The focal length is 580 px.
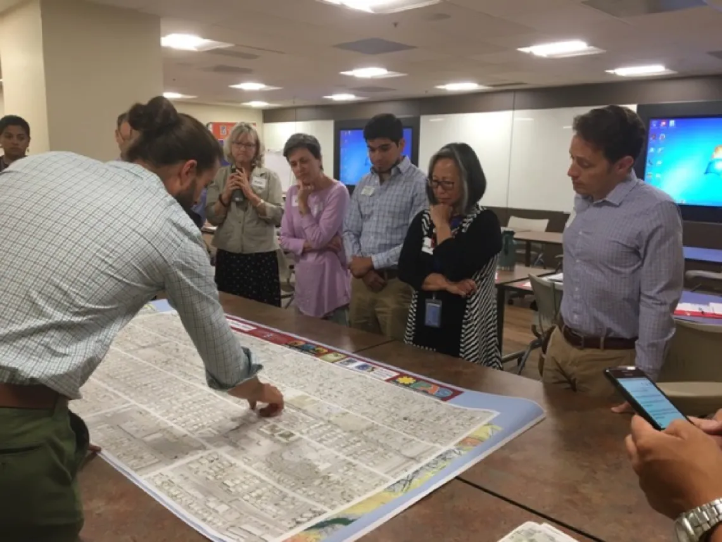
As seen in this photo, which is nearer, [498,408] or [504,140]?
[498,408]

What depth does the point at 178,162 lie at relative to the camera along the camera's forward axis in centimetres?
121

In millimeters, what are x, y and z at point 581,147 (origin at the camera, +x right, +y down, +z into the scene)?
(705, -393, 1858)

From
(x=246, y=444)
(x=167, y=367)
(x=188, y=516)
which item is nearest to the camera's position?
(x=188, y=516)

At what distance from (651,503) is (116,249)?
89 centimetres

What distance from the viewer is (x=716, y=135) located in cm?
600

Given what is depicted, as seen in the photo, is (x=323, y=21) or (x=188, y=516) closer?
(x=188, y=516)

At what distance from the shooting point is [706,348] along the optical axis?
2160 millimetres

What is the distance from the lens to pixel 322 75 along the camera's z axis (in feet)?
22.9

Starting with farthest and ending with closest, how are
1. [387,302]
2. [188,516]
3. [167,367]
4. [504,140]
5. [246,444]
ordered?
[504,140] > [387,302] > [167,367] > [246,444] > [188,516]

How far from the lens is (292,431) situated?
1338 millimetres

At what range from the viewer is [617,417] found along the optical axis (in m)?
1.43

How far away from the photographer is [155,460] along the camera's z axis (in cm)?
121

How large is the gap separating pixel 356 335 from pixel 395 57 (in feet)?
14.1

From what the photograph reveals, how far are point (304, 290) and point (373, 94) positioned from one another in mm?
6603

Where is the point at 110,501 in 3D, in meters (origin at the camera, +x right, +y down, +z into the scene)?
(-0.46, 0.42, 1.07)

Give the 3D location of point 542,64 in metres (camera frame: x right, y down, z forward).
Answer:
(1.88, -2.13, 6.02)

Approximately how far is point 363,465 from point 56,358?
0.61 metres

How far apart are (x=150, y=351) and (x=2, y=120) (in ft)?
8.34

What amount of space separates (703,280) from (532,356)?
5.34 ft

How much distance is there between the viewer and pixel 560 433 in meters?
1.34

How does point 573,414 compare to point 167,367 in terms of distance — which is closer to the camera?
point 573,414

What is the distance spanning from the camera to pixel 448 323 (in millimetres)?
2123
